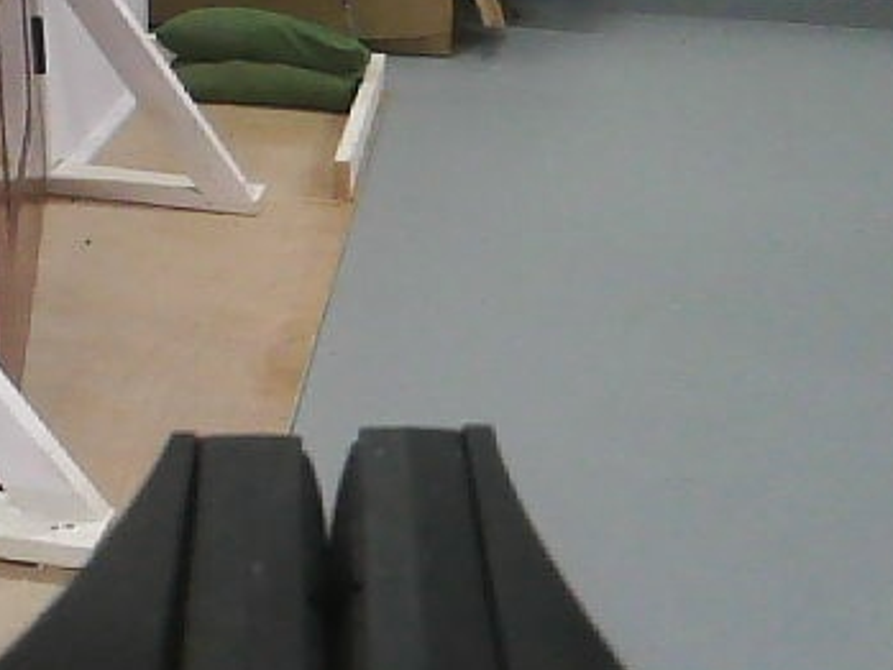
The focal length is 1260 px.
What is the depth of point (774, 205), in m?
2.450
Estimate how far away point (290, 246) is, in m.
2.167
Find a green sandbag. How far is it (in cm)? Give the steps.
Pixel: (218, 34)
Edge pixels: (160, 30), (364, 47)
Span in pixels = √((364 − 160)² + (47 − 30)²) = 205 px
Actual span ≈ 44.7 cm
Depth = focal length × actual span / span in pixels = 1260 × 44.7 / 205 = 274.7 cm
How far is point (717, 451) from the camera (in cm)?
170.0
